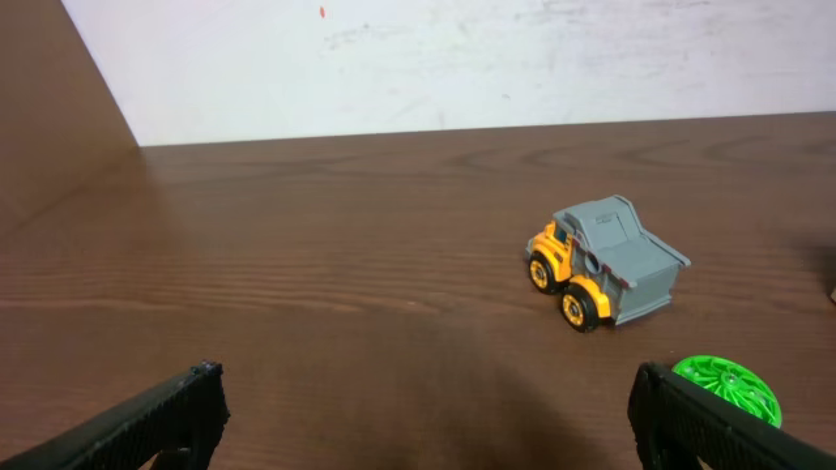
(1) find the forward offset of the truck from the fingertips along the tool axis
Solution: 161 millimetres
(2) how far left or right do the fingers have to go to be in line with the truck
Solution: right by 115 millimetres
(3) In this wrist-cam shot, is the green disc on the left or the right side of the fingers?
Solution: right
(4) How far forward, along the gripper's axis, is the green disc from the tips of the jaws?
Solution: 105 millimetres
